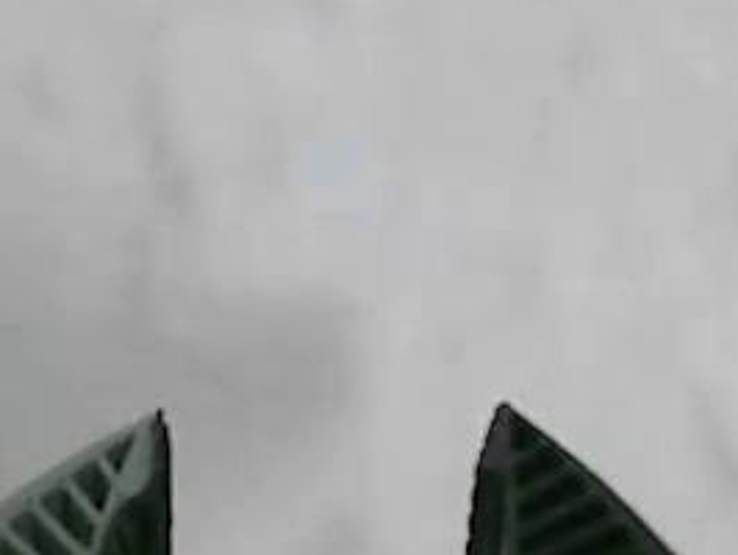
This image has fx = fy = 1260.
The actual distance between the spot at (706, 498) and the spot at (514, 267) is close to 32 millimeters.
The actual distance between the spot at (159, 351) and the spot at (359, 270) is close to 23 millimeters.
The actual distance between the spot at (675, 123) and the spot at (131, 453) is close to 64 millimeters.
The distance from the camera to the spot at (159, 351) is 136 millimeters.
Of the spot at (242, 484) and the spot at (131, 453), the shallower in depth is the spot at (131, 453).
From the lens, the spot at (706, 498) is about 141 millimeters away.
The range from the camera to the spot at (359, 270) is 135 millimeters.
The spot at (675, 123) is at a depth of 133 millimeters.
